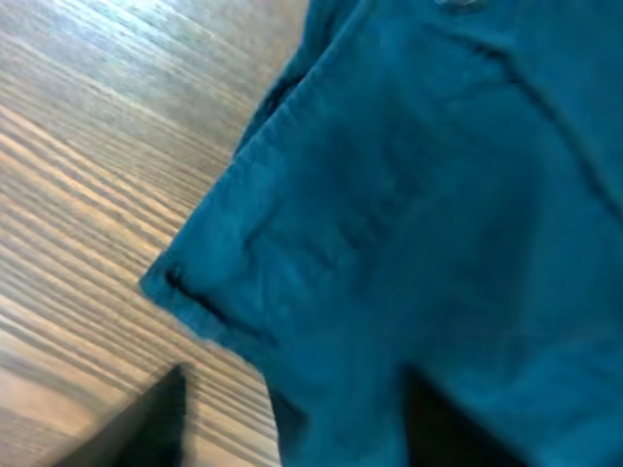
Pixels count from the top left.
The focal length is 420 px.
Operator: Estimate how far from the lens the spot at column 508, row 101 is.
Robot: 159 mm.
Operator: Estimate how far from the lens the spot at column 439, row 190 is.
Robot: 168 mm.
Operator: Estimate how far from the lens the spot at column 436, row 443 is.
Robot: 67 mm.
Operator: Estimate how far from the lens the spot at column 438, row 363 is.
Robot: 198 mm.
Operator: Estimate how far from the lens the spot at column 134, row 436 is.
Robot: 61 mm.
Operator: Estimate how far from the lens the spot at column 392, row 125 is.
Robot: 158 mm.
